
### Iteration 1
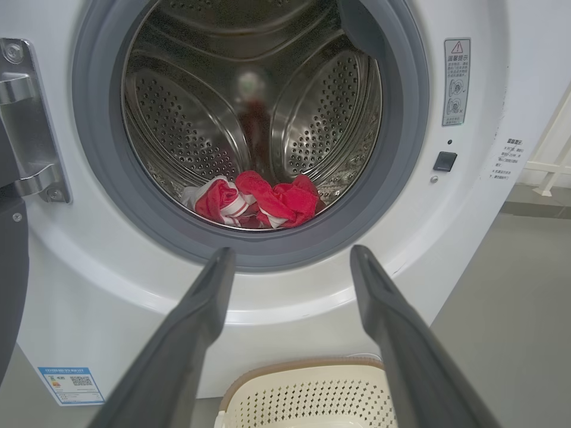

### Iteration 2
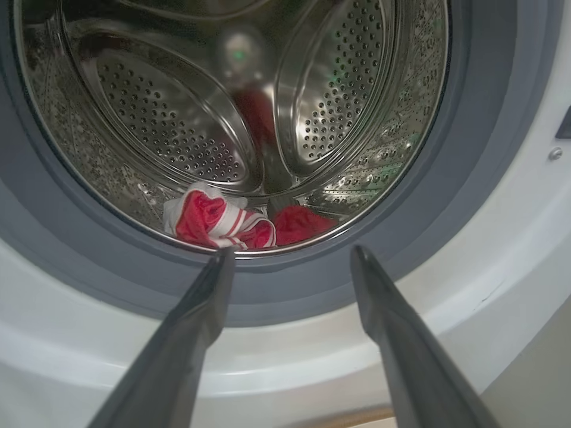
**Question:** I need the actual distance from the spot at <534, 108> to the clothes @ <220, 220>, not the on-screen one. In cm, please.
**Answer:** 25.6

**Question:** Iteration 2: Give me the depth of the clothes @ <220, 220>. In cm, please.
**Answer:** 28.7

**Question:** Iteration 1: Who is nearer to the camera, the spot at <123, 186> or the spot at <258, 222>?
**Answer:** spot at <123, 186>

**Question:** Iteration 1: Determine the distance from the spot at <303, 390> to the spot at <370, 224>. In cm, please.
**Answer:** 31.0

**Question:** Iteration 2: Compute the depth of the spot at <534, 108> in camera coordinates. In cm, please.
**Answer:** 16.3

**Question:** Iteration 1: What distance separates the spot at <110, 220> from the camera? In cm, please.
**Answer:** 31.1

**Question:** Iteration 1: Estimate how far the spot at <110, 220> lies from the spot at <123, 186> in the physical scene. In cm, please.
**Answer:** 4.7

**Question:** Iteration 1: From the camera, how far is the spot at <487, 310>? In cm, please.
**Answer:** 79.4

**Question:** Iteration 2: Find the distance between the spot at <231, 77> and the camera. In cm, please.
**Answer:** 47.6

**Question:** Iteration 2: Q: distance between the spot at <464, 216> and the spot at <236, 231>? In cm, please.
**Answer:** 20.1

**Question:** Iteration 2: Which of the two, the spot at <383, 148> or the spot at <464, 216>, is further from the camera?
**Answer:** spot at <383, 148>

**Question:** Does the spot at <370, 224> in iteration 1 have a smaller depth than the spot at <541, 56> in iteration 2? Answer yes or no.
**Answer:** no

